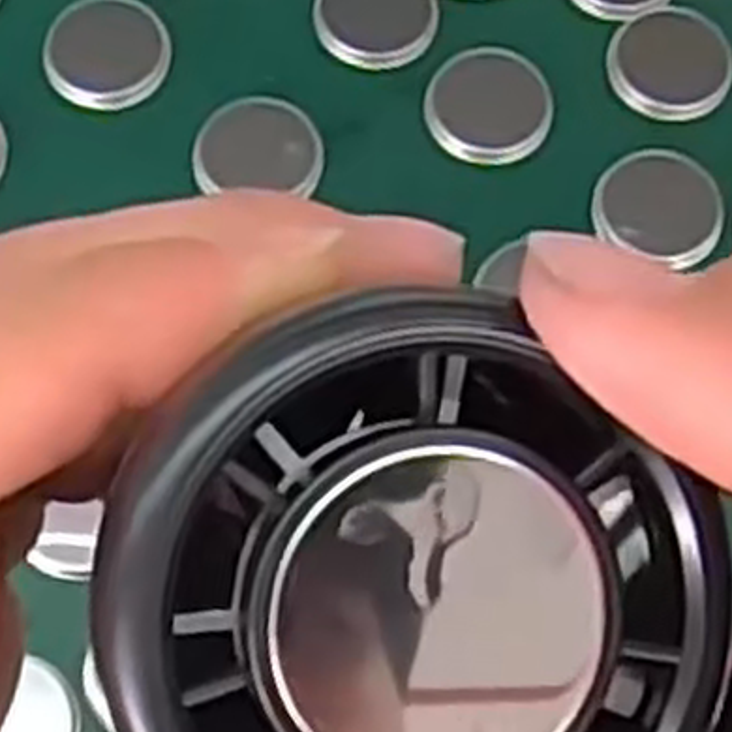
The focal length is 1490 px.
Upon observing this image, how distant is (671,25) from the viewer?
0.382 meters

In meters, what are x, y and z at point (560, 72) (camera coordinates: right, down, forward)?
(0.048, -0.073, 0.374)

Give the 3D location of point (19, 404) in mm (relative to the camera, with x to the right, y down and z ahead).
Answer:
(-28, 3, 122)

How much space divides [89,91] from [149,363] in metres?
0.258

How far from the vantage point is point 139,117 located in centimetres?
36.9

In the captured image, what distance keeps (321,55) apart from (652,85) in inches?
3.26

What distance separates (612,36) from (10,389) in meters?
0.286

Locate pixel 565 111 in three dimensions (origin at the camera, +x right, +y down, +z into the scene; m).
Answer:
(0.049, -0.062, 0.369)

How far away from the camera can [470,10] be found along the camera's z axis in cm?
38.2

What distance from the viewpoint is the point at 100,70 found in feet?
1.214

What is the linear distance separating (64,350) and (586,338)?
0.043 m

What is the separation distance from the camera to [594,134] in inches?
14.40

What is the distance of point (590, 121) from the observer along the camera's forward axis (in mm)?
369

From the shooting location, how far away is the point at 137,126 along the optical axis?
0.368 metres

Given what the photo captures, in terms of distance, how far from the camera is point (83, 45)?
0.371 meters

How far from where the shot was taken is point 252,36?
0.377 m
